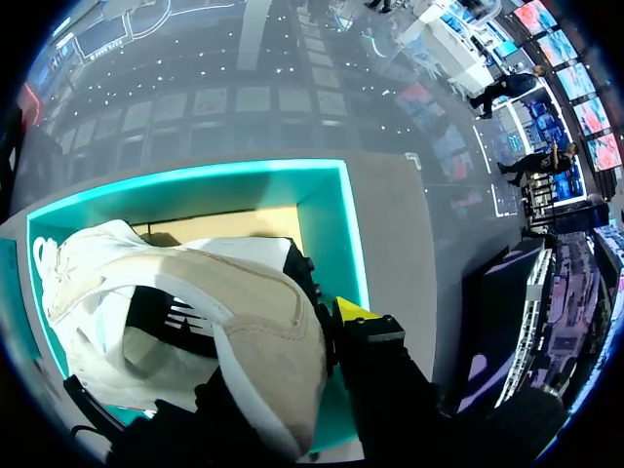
Measure the surface at column 292, row 110 to the surface at column 245, row 186, straight line. No need to be exact. Say it as you would aloud.
Answer:
twenty-two centimetres
Measure the surface at column 351, row 111 to the surface at column 210, row 233, straight line. No need to be exact. Say it as you would aloud.
Answer:
thirty-three centimetres
Measure the surface at column 381, row 124 to the surface at column 246, row 165, straight line. No need to be exact. Say it as you would aloud.
Answer:
thirty-five centimetres
I want the one farther from the camera, the surface at column 370, row 292 or the surface at column 210, row 233.
Answer:
the surface at column 370, row 292
